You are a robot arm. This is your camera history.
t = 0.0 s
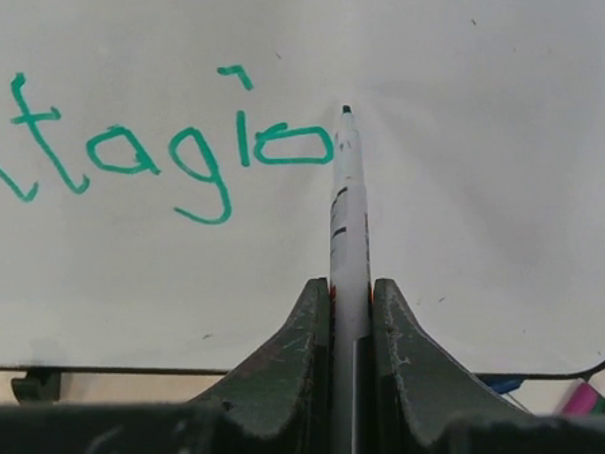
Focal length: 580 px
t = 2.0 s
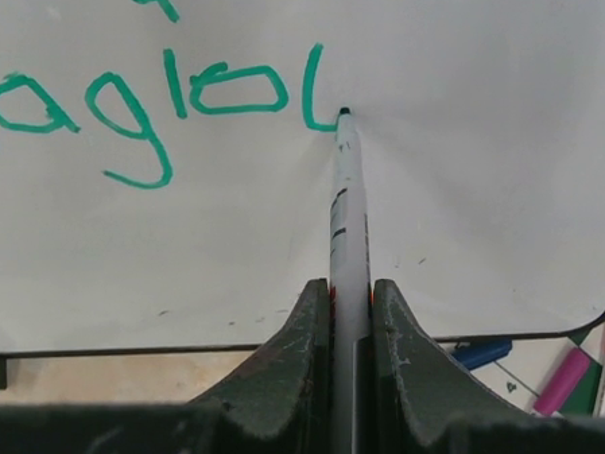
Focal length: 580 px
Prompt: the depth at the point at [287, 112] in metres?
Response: The camera sees the point at [287, 112] at a depth of 0.181m.

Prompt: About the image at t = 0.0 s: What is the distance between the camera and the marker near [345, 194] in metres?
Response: From the lens, the marker near [345, 194] is about 0.155m away.

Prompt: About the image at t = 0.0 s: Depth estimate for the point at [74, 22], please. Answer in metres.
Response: The z-distance from the camera to the point at [74, 22] is 0.183m.

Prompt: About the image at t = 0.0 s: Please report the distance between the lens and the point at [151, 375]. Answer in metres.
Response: The range from the camera to the point at [151, 375] is 0.356m.

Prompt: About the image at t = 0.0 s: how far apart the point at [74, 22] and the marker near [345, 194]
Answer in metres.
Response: From the point at [74, 22] to the marker near [345, 194] it is 0.100m.

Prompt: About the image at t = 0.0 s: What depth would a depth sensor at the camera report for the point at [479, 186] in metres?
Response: The camera sees the point at [479, 186] at a depth of 0.219m.

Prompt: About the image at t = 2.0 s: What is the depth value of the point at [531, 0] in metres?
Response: Looking through the camera, the point at [531, 0] is about 0.147m away.

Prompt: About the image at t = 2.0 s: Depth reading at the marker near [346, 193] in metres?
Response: The depth of the marker near [346, 193] is 0.155m.

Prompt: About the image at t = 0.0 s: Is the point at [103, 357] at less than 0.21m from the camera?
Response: No

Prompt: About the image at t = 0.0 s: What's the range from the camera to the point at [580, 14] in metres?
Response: As far as I can tell, the point at [580, 14] is 0.164m from the camera.

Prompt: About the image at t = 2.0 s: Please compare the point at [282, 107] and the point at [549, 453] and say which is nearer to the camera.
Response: Out of the point at [282, 107] and the point at [549, 453], closest to the camera is the point at [549, 453].

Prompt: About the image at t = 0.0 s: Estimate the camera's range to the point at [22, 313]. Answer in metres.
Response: Looking through the camera, the point at [22, 313] is about 0.303m away.

